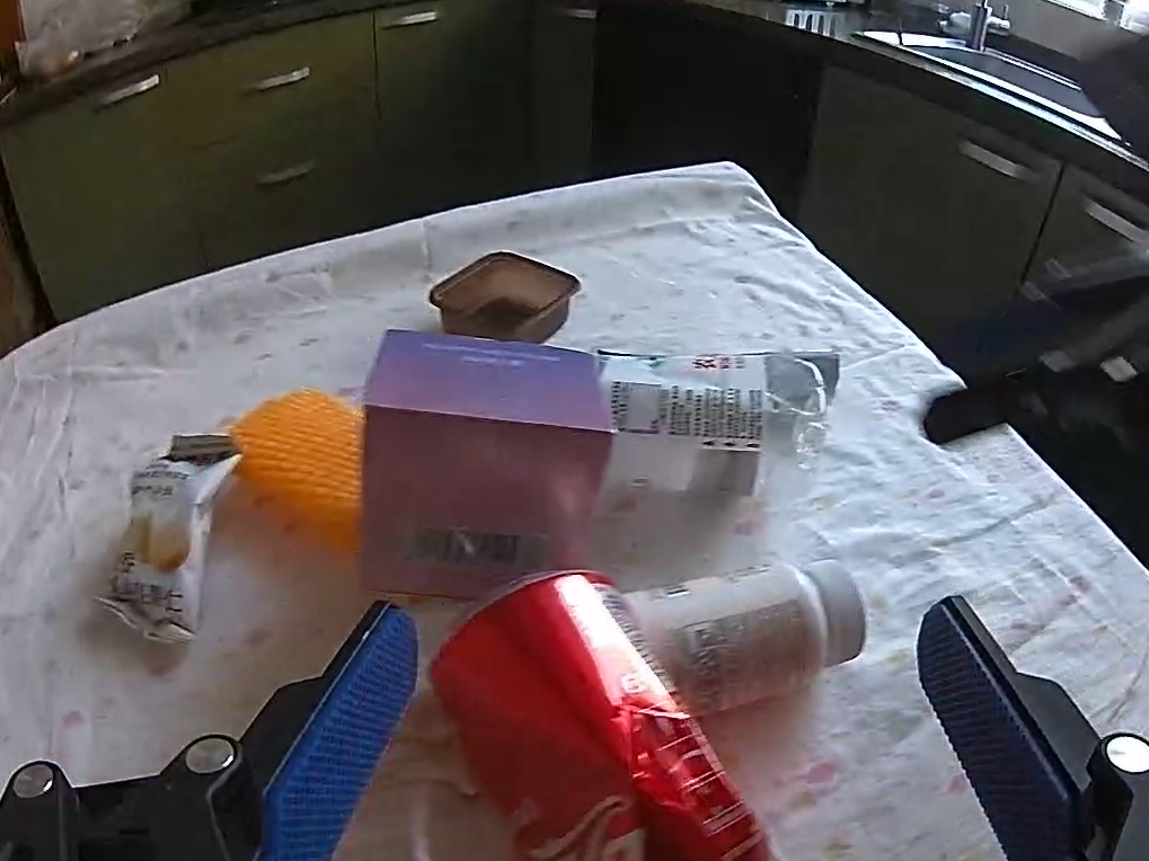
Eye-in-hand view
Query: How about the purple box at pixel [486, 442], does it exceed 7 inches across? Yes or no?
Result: no
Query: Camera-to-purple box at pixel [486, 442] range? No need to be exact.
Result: approx. 8 inches
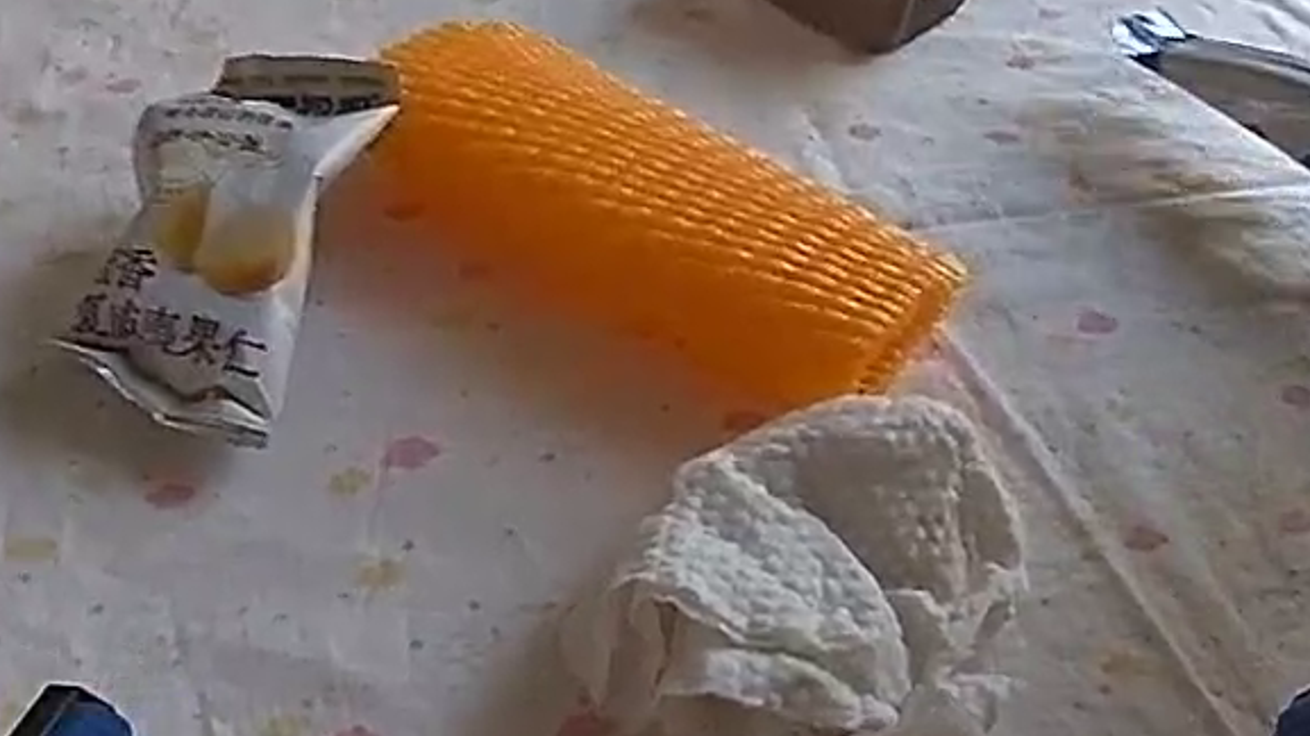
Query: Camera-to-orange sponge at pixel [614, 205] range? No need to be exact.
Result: approx. 12 inches
